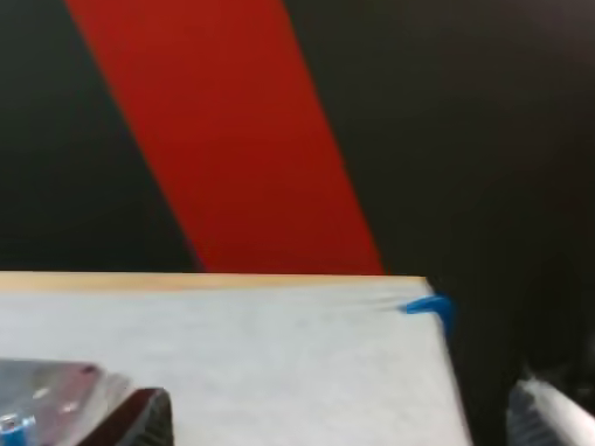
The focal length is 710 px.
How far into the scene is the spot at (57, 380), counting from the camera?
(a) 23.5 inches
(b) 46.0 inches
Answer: (a)
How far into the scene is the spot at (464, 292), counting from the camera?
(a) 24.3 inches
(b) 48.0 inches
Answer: (b)
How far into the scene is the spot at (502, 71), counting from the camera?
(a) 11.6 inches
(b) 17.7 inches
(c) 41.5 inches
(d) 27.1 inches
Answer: (c)
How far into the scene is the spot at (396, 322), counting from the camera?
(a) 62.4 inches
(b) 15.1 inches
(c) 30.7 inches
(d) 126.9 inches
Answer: (c)
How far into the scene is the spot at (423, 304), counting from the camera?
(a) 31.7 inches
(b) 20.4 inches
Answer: (a)
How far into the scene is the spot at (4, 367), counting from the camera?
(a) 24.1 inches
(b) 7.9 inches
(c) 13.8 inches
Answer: (a)
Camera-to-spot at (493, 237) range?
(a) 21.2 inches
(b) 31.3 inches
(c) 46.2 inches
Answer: (c)
